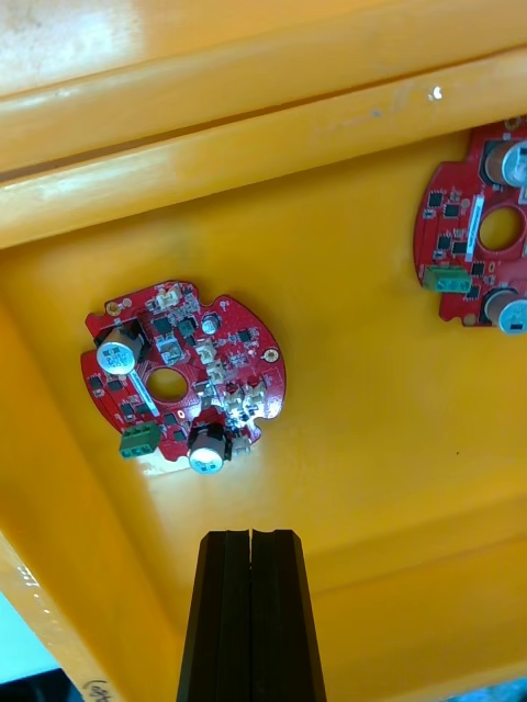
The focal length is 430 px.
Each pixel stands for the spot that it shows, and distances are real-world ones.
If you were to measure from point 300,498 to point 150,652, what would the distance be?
0.395 ft

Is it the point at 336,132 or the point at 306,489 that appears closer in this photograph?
the point at 336,132

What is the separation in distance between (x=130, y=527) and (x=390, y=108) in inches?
9.28

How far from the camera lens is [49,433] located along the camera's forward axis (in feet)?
0.632

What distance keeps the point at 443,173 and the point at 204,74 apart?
0.118 meters

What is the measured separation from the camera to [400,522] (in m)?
0.267

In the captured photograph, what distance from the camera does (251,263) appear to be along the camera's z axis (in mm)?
186

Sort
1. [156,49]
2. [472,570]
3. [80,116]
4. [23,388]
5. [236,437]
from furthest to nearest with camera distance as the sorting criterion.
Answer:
1. [472,570]
2. [236,437]
3. [23,388]
4. [156,49]
5. [80,116]

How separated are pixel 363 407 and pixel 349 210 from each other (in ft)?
0.333

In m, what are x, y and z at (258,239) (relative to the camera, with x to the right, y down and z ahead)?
(0.002, -0.042, 0.182)

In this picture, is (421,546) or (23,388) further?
(421,546)

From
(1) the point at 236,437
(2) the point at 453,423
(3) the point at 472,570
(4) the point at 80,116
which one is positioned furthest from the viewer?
(3) the point at 472,570

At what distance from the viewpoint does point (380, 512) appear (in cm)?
26.0

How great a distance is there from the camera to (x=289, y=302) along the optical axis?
0.195m

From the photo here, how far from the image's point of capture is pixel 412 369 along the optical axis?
0.218m

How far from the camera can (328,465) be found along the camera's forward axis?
23.9 centimetres

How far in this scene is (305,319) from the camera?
0.656 ft

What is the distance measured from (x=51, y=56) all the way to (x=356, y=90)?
0.360 ft

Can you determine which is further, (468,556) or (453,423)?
(468,556)

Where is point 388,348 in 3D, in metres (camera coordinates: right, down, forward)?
(0.066, 0.004, 0.211)

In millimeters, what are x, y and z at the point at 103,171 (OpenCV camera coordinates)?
(-37, -41, 105)

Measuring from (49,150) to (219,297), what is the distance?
0.086 metres

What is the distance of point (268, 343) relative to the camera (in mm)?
185
